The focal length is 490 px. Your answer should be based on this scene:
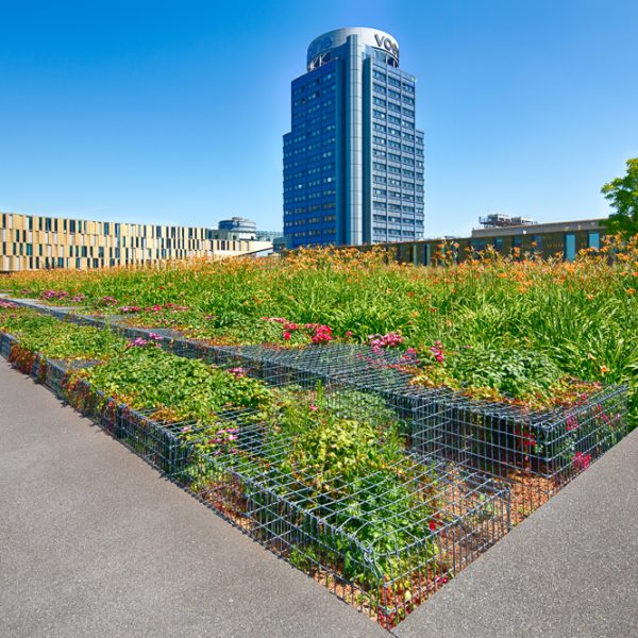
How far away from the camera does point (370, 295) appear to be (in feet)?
27.0

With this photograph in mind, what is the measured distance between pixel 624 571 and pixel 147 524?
2.38 m

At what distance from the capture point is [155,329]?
8.09 m

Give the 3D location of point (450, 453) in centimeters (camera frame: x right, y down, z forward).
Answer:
(102, 104, 378)

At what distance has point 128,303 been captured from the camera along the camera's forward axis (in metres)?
12.4

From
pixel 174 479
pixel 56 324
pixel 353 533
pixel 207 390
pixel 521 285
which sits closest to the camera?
pixel 353 533

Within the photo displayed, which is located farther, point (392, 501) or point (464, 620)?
point (392, 501)

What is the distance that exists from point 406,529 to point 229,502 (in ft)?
3.91

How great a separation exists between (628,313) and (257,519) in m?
5.06

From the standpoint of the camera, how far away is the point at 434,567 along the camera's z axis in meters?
2.24

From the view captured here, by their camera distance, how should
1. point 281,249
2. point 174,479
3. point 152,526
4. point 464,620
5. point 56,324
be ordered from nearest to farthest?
point 464,620, point 152,526, point 174,479, point 56,324, point 281,249

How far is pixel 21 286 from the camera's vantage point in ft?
72.8

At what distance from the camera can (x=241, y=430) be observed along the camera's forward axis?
380 cm

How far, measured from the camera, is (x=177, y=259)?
14742mm

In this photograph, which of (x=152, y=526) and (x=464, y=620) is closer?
(x=464, y=620)

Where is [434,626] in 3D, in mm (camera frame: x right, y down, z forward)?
(426, 1137, 1807)

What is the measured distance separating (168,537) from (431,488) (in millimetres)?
1535

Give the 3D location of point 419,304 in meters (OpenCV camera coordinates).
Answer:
(1.52, -0.22, 7.38)

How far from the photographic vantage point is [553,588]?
6.48 feet

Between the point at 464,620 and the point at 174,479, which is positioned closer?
the point at 464,620

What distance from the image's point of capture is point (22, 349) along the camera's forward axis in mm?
7500

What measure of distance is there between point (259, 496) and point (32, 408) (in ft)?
12.4

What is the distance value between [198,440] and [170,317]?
5.96 meters
